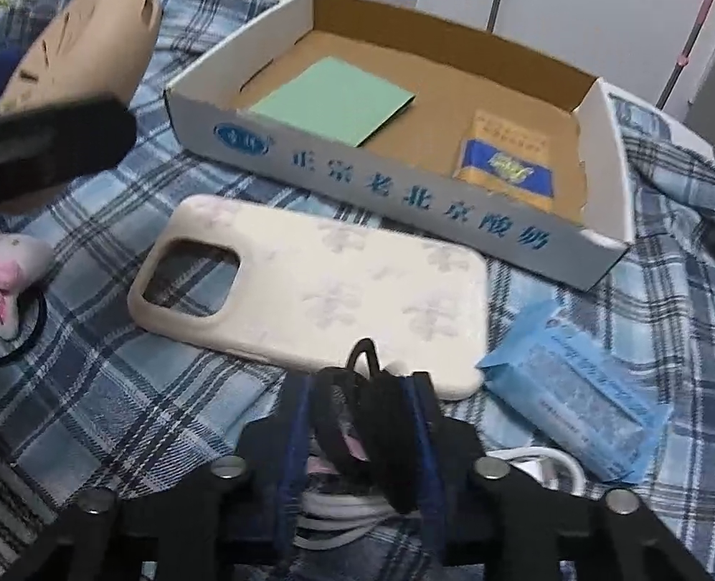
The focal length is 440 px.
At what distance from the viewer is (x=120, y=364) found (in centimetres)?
15.1

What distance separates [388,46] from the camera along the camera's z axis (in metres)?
0.312

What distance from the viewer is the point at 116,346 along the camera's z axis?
155 millimetres

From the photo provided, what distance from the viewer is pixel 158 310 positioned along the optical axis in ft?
0.529

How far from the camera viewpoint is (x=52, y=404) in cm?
13.9

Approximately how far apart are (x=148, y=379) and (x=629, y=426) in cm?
18.1

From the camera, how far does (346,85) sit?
261 mm

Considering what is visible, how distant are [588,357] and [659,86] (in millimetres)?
1363

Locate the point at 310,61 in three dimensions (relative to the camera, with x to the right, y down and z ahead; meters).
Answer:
(-0.034, -0.167, 0.290)

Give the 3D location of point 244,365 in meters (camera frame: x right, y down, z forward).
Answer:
(-0.043, 0.029, 0.162)

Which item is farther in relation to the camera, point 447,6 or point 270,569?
point 447,6

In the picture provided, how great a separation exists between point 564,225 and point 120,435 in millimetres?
197

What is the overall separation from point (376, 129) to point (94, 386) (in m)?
0.200

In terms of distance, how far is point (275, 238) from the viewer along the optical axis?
0.187 meters

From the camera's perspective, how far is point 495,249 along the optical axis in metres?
0.204

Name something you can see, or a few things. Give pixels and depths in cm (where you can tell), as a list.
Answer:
- cream phone case (324, 287): 17.6 cm
- white cable (547, 466)
- open cardboard box (389, 194): 19.8 cm
- disc (87, 43): 8.0 cm
- blue tissue pack (576, 387): 14.3 cm
- yellow-blue packet (504, 158): 22.3 cm

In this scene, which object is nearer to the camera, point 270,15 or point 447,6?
point 270,15

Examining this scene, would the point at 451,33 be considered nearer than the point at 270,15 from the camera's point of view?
No
